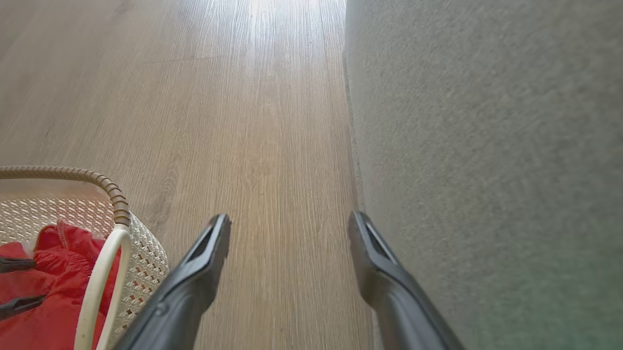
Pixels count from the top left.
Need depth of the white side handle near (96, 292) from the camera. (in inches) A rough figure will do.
About 7 in

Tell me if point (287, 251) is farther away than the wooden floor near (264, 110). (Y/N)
N

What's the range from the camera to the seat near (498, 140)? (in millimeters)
About 104 mm

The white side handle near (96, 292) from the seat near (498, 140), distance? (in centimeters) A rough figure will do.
About 24 cm

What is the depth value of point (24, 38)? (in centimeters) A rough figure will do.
About 64 cm

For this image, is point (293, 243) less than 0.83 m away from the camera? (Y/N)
Y

